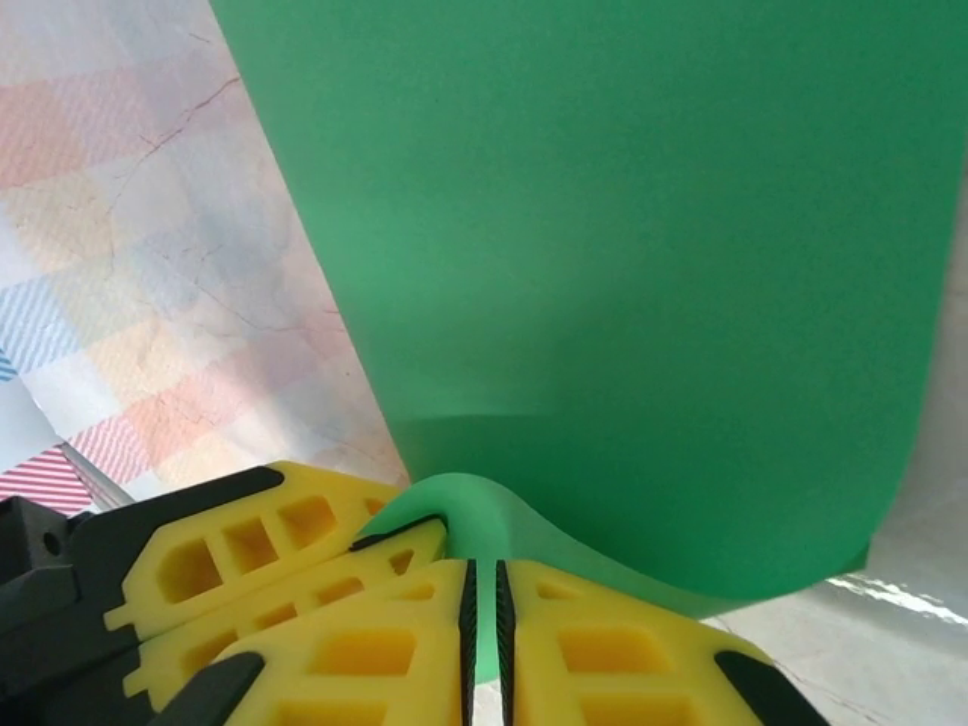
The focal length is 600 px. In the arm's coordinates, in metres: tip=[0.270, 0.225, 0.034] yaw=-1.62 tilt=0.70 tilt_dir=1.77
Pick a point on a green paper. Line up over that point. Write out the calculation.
Green paper: at (629, 241)
Spot straight below the gripper: (539, 531)
Error right in the picture ~ 0.005 m
Error up in the picture ~ 0.052 m
Picture right, in the arm's axes = (cos(yaw), sin(yaw)) = (cos(-1.62), sin(-1.62)) = (-0.049, -0.999)
Picture up, in the arm's axes = (-sin(yaw), cos(yaw)) = (0.999, -0.049)
Move = error right * picture right + error up * picture up = 0.005 * (-0.049, -0.999) + 0.052 * (0.999, -0.049) = (0.052, -0.008) m
Target = tip + move = (0.270, 0.225) + (0.052, -0.008) = (0.322, 0.217) m
Length of the move = sqrt(0.052**2 + (-0.008)**2) = 0.053 m
Lined up before moving (within 0.02 m)? 0.053 >= 0.02, so no
